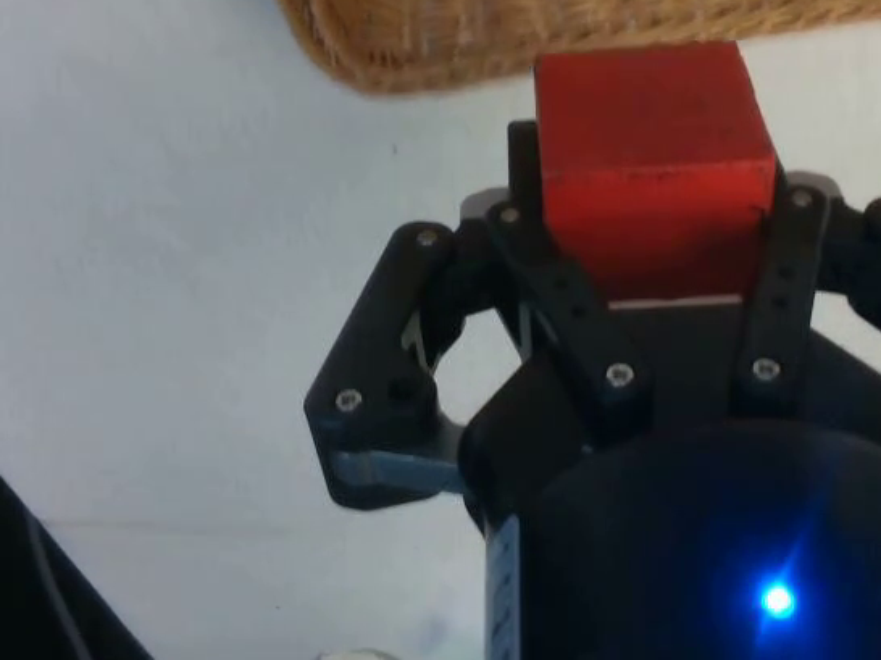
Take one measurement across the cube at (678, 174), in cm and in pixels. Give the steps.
Actual size ≈ 4.1 cm
Opposite edges: (542, 181), (777, 169)
Apparent size = √((777 - 542)² + (181 - 169)²) = 235 px
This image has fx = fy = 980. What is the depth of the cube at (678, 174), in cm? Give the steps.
Distance from the camera = focal length · actual size / apparent size = 980 · 4.1 / 235 = 17.1 cm
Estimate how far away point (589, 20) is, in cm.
35.6
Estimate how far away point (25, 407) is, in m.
0.572
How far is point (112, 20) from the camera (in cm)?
40.3
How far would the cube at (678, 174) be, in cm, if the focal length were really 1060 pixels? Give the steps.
Distance from the camera = focal length · actual size / apparent size = 1060 · 4.1 / 235 = 18.5 cm
